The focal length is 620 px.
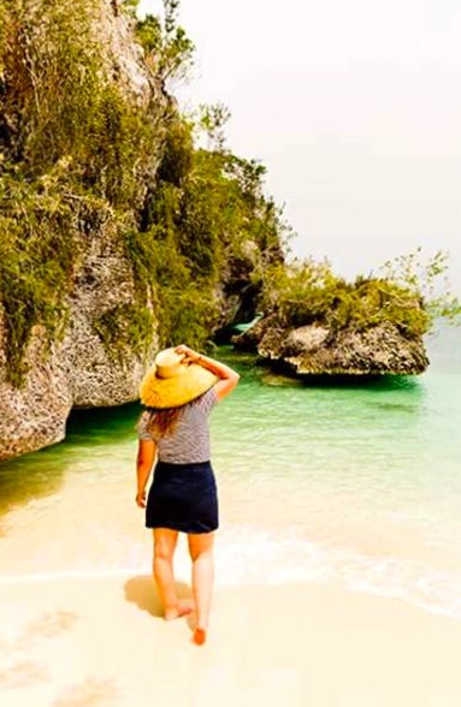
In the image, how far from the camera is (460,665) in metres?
4.03

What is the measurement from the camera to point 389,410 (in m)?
14.0

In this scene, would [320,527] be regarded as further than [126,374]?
No

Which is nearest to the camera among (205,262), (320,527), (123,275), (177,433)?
(177,433)

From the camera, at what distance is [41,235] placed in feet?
25.1

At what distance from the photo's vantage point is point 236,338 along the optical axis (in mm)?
26719

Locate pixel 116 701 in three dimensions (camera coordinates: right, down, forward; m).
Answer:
(-0.65, 1.99, 3.54)

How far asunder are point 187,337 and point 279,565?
25.8 feet

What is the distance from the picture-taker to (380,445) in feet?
35.2

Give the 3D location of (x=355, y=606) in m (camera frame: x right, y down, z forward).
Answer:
(0.99, 2.00, 4.85)

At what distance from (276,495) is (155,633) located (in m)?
3.76

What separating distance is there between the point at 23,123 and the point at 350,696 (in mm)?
7277

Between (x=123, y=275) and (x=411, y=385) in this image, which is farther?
(x=411, y=385)

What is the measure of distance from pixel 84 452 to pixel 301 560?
498 centimetres

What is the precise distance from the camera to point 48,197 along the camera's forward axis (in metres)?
7.50

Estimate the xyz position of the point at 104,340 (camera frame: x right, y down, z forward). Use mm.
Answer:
(-2119, -210, 10504)

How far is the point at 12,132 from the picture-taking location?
784cm

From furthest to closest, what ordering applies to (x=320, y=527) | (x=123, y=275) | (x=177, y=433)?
(x=123, y=275), (x=320, y=527), (x=177, y=433)

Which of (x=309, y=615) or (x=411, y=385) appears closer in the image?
(x=309, y=615)

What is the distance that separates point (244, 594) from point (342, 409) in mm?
9386

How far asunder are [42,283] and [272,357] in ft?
45.7

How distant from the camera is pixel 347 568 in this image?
5722mm

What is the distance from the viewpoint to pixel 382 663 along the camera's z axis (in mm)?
4028
